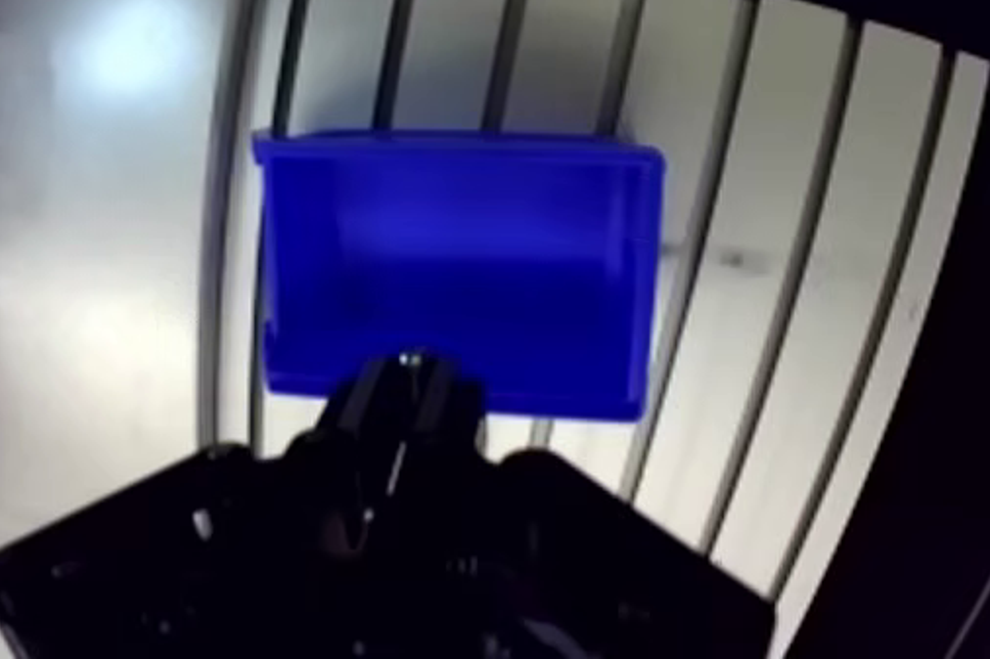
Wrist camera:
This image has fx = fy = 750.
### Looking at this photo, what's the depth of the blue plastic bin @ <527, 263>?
about 13.4 in

